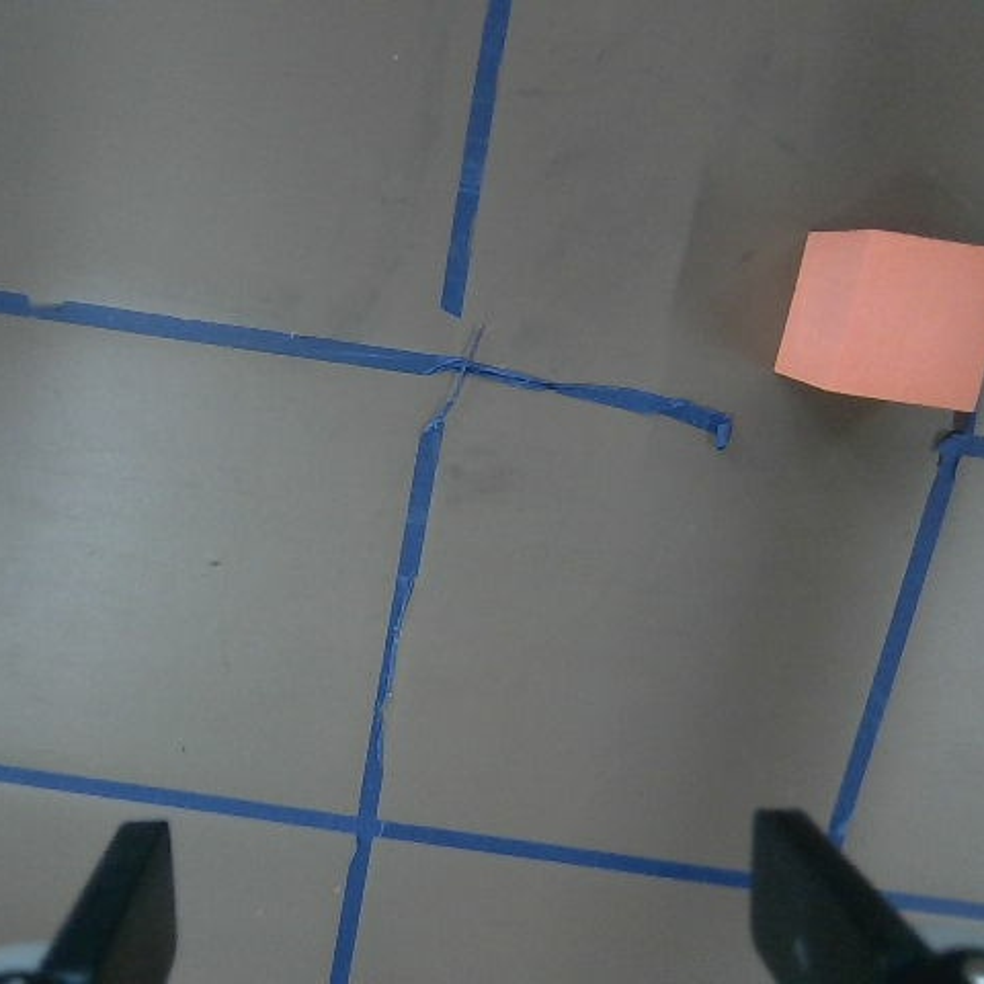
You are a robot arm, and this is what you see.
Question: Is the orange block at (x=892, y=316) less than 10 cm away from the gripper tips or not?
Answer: No.

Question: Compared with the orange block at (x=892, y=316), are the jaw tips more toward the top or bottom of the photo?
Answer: Bottom.

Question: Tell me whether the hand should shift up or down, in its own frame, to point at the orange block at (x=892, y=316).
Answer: Up.

